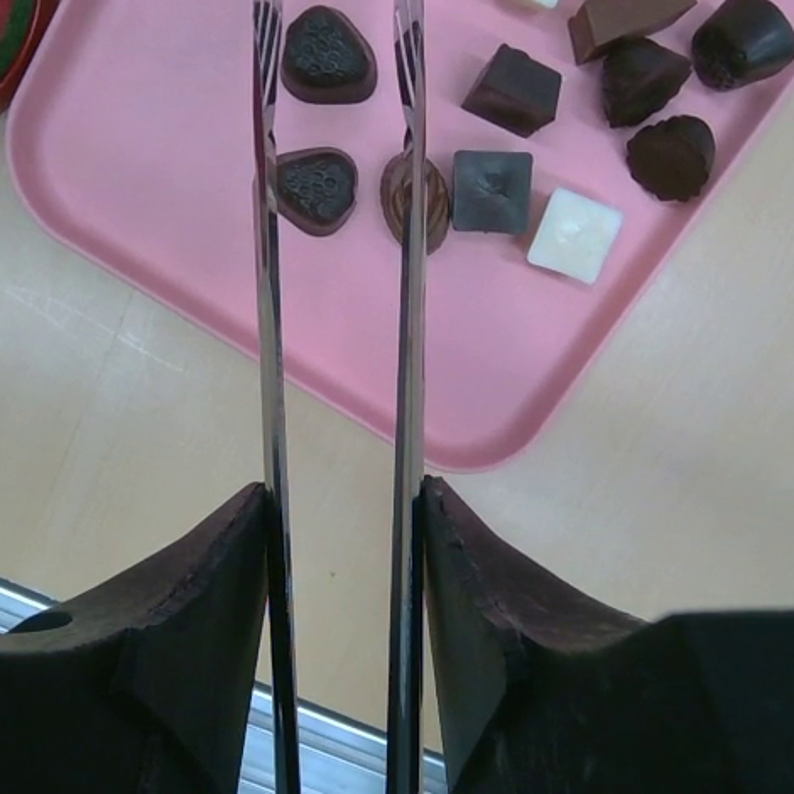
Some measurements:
1. If one arm comes in from the left edge of the photo and another from the right, which arm is farther from the pink tray at (132,159), left or right?
right
2. From the camera's perspective, if the gripper moves sideways to knock the cream-white square at (578,228) aside, is the gripper side closest to the cream-white square at (578,228) its right or left?
right
